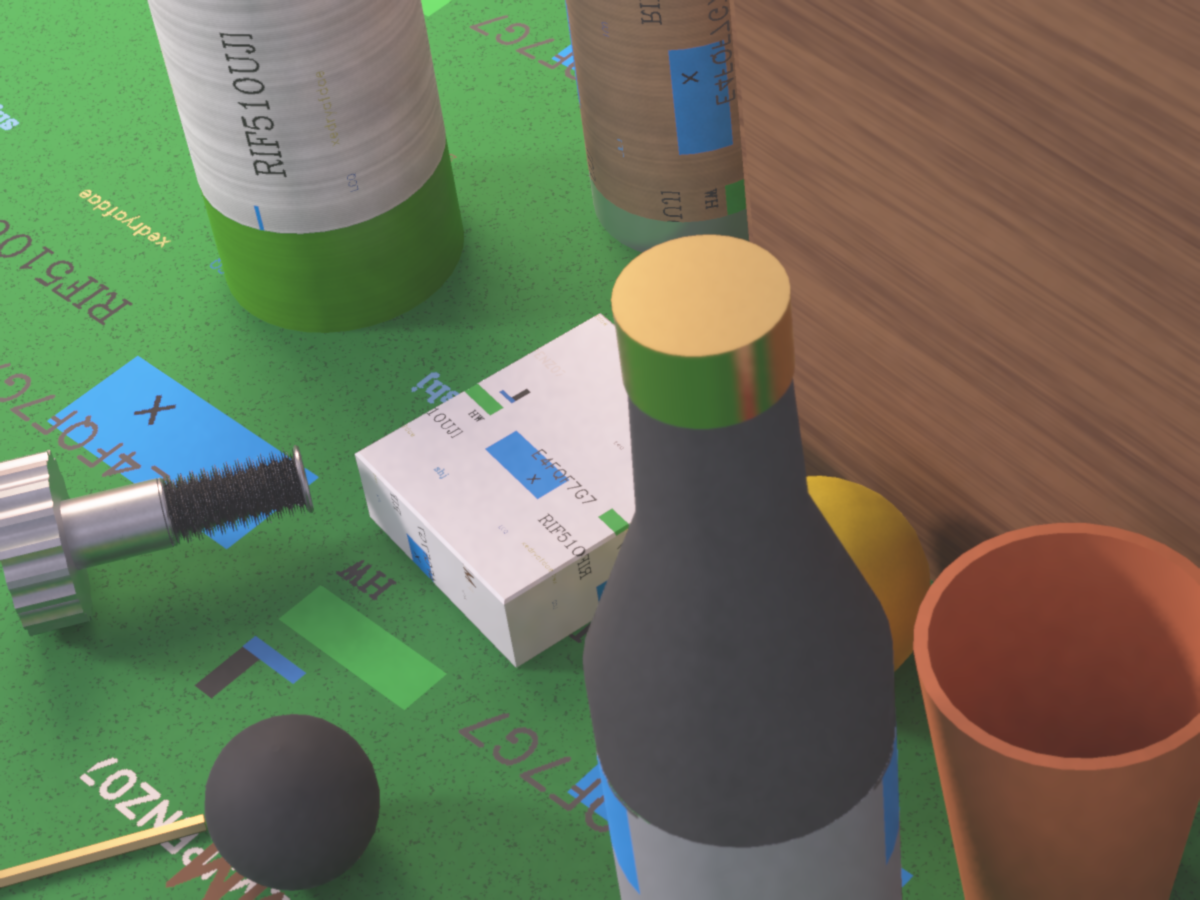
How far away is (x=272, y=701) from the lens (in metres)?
0.681

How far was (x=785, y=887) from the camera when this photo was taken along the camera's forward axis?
1.650 ft

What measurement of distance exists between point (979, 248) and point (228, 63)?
0.770 ft

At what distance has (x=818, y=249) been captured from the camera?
64.3cm

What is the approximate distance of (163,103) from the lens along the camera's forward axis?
34.25 inches

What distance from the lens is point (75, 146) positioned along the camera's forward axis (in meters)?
0.858

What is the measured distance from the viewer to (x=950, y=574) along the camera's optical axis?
56.8cm

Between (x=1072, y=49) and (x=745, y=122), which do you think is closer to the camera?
(x=1072, y=49)

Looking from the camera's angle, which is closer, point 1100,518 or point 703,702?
point 703,702

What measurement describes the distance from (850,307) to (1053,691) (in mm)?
110

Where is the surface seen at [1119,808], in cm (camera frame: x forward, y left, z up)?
(54.1, -10.9, -7.5)

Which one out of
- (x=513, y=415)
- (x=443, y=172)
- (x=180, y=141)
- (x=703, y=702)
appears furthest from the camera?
(x=180, y=141)

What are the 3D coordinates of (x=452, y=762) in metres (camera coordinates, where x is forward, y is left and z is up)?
(0.660, 0.038, -0.080)

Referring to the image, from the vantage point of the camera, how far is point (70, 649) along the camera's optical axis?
701 millimetres

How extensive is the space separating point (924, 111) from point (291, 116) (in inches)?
8.56

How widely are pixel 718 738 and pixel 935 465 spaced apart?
0.644 ft

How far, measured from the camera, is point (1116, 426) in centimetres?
57.8
